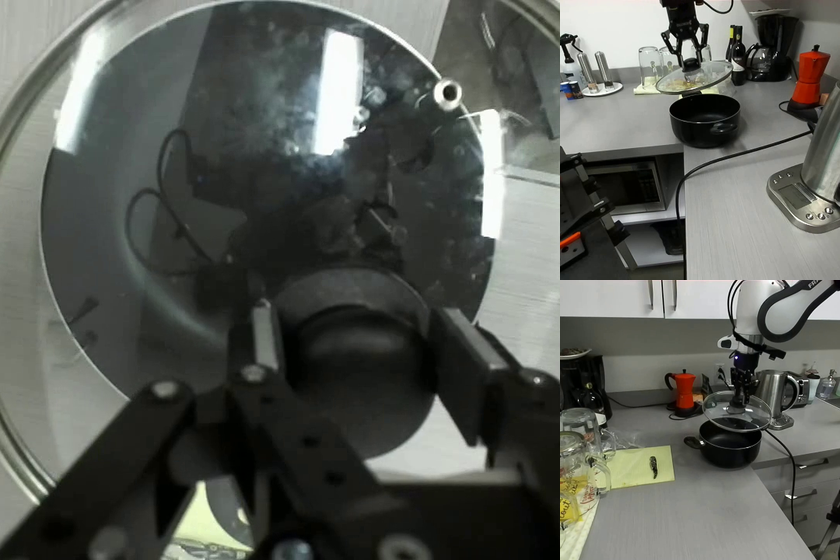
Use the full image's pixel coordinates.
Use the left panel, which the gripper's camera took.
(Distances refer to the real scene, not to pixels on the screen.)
The distance from the spot at (190, 202) to the spot at (408, 175) is 0.079 meters.
Measured from the camera, the spot at (290, 238) is 0.207 meters away.
The spot at (162, 259) sits 0.206 meters from the camera.
The 3D distance between the spot at (162, 259) and the spot at (440, 498) comes to 0.138 meters.
From the lens, the spot at (119, 169) is about 0.197 meters away.
The depth gap between the spot at (440, 498) and the farther spot at (408, 175) is 0.112 meters.
